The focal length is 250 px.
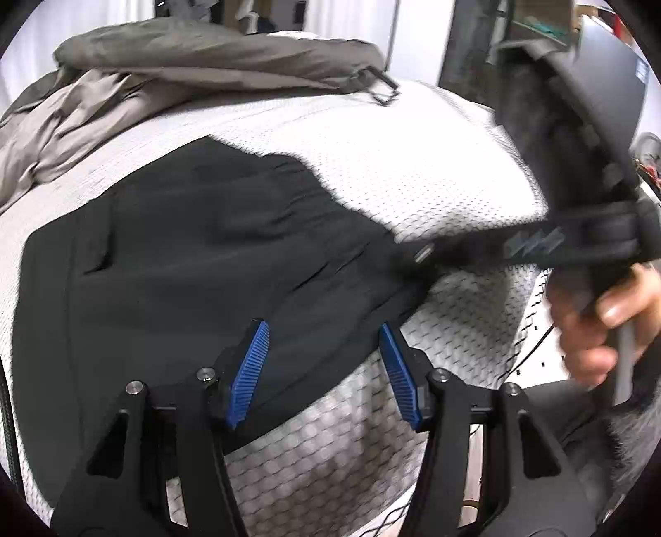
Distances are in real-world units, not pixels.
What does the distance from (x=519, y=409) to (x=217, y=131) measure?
0.518m

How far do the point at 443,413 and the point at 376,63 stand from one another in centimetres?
82.6

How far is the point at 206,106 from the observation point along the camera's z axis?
19.48 inches

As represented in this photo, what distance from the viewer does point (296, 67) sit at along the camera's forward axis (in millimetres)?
433

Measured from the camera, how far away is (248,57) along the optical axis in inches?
15.08

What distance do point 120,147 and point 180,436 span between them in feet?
1.962

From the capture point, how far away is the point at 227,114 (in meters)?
0.456

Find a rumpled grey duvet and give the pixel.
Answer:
(186,62)

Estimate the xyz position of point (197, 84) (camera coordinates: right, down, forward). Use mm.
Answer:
(-280, -405, 409)

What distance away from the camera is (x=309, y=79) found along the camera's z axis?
466mm

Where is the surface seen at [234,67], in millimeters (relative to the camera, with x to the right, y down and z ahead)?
(-188, -419, 391)

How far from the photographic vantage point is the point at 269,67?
41.4cm

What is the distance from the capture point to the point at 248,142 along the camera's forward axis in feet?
1.165

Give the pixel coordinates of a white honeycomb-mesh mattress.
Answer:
[413, 165]

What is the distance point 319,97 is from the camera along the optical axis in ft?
1.756
